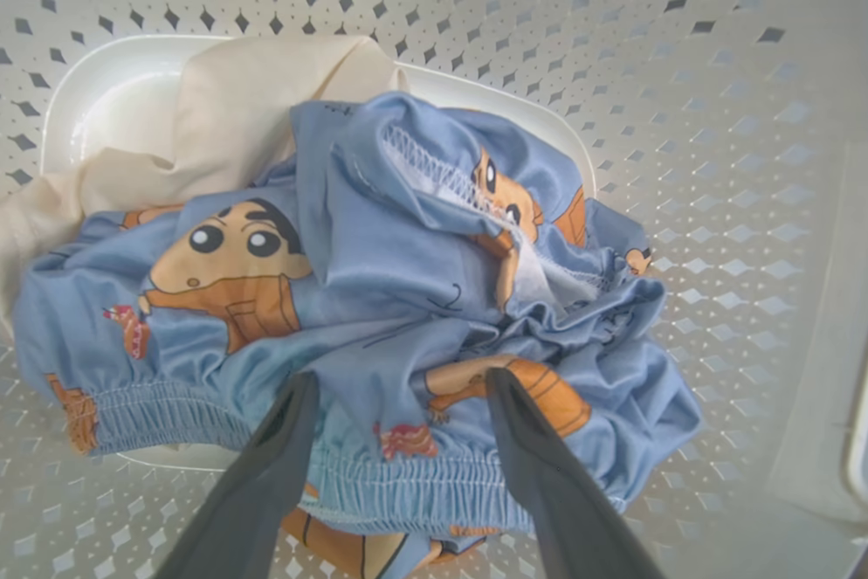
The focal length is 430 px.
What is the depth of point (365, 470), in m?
0.10
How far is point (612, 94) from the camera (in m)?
0.15
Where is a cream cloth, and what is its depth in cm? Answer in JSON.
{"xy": [231, 114], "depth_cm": 11.8}
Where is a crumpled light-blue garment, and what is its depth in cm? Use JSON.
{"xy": [379, 287], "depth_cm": 9.6}
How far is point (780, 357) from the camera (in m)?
0.13
